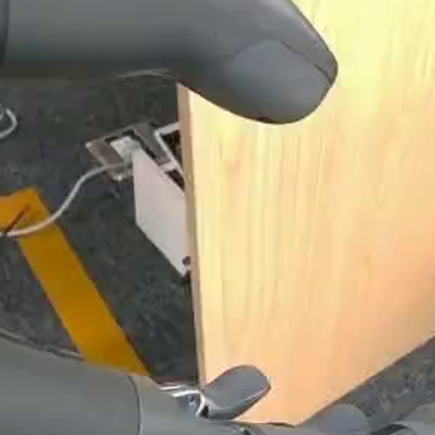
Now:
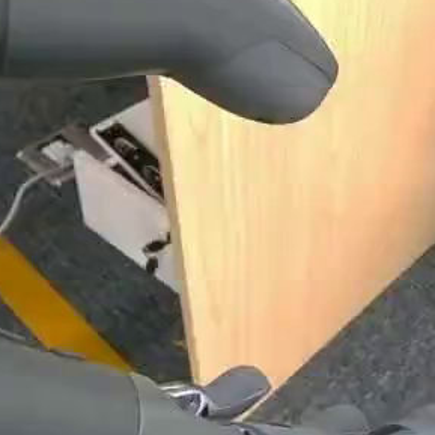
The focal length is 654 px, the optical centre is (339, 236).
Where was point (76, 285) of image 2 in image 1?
[114, 283]
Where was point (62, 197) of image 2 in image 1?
[119, 194]
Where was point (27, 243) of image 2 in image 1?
[77, 233]
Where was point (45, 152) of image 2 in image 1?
[113, 146]
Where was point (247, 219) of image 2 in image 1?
[277, 252]
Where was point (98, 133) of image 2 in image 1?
[161, 136]
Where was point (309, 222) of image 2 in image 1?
[347, 263]
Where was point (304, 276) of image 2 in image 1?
[336, 317]
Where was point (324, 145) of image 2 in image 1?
[372, 187]
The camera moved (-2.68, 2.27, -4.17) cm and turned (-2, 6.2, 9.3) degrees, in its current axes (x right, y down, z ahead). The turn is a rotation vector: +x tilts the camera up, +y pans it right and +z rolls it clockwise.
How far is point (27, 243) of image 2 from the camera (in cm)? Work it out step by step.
In image 1: (77, 233)
Lens distortion: small
Corrected for the turn = (77, 233) rotated by (2, -6.2, -9.3) degrees = (-7, 260)
Shift in x = -7 − 27 = -34 px
Pixels from centre = -7 − 339 = -346 px
Depth = (focal length × move right − pixels from centre × move ahead) / shift = (654 × (-2.68) − (-346) × (-4.17)) / (-34) = (-1752.72 − 1442.82) / (-34) = -3195.54 / (-34) = 94.0 cm
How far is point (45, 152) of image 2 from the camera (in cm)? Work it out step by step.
In image 1: (113, 146)
Lens distortion: small
Corrected for the turn = (113, 146) rotated by (2, -6.2, -9.3) degrees = (15, 164)
Shift in x = 15 − 45 = -30 px
Pixels from centre = 15 − 339 = -324 px
Depth = (focal length × move right − pixels from centre × move ahead) / shift = (654 × (-2.68) − (-324) × (-4.17)) / (-30) = (-1752.72 − 1351.08) / (-30) = -3103.8 / (-30) = 103.5 cm
